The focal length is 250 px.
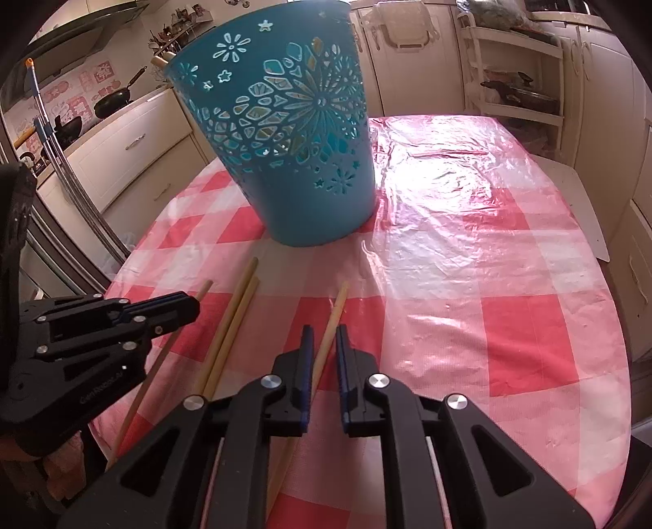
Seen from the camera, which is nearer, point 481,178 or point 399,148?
point 481,178

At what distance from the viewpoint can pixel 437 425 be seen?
0.208 ft

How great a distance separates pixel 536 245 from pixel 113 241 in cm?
82.8

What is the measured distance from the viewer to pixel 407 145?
0.26 metres

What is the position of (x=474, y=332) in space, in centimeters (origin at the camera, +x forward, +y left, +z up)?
(11.0, -7.7, -3.1)

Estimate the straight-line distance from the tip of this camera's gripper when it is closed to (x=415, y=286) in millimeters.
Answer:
60

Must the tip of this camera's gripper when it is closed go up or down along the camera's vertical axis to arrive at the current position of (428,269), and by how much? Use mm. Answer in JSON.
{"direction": "up", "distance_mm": 38}

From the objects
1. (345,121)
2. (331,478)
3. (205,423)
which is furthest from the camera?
(345,121)

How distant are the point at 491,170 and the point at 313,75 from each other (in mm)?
194

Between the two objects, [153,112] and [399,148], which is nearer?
[399,148]

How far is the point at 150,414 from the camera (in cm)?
12.1

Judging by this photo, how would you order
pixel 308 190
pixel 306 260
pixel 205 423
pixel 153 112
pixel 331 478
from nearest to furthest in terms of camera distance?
pixel 205 423 → pixel 331 478 → pixel 308 190 → pixel 306 260 → pixel 153 112

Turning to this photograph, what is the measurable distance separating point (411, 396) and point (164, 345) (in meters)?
0.17

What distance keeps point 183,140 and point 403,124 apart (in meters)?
1.41

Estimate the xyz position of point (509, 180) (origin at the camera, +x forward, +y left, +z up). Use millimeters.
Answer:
(175, -171, 86)

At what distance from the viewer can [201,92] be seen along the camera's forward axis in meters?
0.09

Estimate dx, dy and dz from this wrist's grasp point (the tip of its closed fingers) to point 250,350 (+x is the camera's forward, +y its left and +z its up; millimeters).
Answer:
(12, 47, -11)

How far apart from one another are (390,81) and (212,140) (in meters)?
1.04

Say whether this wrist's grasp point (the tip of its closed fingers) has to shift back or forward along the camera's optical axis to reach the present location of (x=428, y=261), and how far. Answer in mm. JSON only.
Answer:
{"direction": "forward", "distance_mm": 19}

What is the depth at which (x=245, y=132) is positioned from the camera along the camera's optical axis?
4.45 inches

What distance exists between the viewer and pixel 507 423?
0.07 metres

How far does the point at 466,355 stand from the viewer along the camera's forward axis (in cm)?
10.4

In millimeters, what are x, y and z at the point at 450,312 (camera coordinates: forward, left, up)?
(122, -67, -22)

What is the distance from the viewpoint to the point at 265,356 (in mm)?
136

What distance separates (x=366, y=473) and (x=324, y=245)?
149 mm

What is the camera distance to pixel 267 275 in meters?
0.18

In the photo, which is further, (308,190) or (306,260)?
(306,260)
